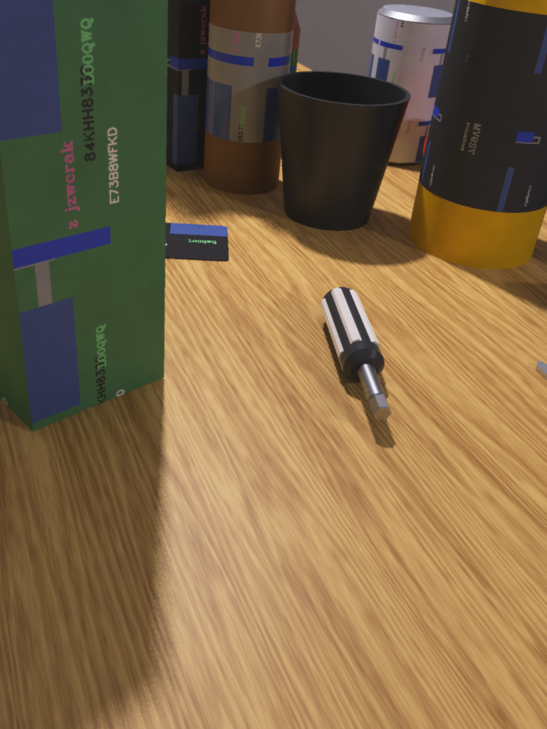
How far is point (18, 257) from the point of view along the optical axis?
27.1cm

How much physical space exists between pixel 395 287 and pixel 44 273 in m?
0.240

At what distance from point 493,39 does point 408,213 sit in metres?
0.160

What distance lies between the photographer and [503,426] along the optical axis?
1.142ft

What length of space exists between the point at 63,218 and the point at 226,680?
0.564 feet

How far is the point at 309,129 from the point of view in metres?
0.480

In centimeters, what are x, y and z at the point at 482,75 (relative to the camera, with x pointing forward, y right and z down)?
(43.5, 12.3, -17.0)

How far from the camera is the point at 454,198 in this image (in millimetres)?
476

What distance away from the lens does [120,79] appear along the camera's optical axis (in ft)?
0.872

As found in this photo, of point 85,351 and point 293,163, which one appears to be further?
point 293,163

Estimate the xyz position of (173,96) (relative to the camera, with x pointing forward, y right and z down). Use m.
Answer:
(0.565, -0.077, -0.205)

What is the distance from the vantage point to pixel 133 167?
0.942 feet

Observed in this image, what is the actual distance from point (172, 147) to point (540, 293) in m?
0.305

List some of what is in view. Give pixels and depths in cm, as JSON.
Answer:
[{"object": "cup", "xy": [336, 144], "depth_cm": 48.0}]

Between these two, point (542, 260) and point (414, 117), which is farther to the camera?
point (414, 117)

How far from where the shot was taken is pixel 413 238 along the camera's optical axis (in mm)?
518

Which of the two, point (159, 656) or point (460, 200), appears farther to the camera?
point (460, 200)

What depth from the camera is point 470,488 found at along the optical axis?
31.0 centimetres
